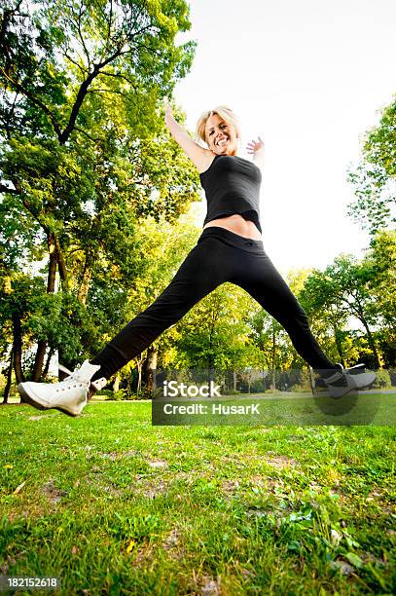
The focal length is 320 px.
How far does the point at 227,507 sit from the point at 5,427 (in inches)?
318

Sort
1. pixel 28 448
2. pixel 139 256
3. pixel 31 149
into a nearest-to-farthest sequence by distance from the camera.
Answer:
pixel 28 448
pixel 31 149
pixel 139 256

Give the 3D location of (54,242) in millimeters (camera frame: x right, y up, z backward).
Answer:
(-6623, 2528, -14727)

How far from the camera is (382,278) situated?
19438mm

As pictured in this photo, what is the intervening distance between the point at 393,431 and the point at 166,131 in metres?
15.8

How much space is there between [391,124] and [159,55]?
11470 millimetres

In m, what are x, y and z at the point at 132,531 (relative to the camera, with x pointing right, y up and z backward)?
(-0.43, -1.52, -2.09)

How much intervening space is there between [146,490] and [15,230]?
11764 mm

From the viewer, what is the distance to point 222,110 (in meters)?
3.06

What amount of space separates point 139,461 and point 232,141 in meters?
3.82

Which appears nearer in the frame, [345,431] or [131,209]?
[345,431]

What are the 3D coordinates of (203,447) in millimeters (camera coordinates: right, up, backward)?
(87, -2236, -4793)

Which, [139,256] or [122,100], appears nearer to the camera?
[122,100]

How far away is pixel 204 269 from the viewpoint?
7.55ft

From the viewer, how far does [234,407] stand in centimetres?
1264

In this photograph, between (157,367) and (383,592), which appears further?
(157,367)

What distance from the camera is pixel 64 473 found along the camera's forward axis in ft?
11.7

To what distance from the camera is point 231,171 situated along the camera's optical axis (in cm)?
278

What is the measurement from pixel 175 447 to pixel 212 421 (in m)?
4.15

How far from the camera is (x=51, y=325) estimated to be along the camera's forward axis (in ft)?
43.2

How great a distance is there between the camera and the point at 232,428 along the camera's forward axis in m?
6.74

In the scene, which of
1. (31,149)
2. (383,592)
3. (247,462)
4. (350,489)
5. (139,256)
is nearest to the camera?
(383,592)

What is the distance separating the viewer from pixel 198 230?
27.3m
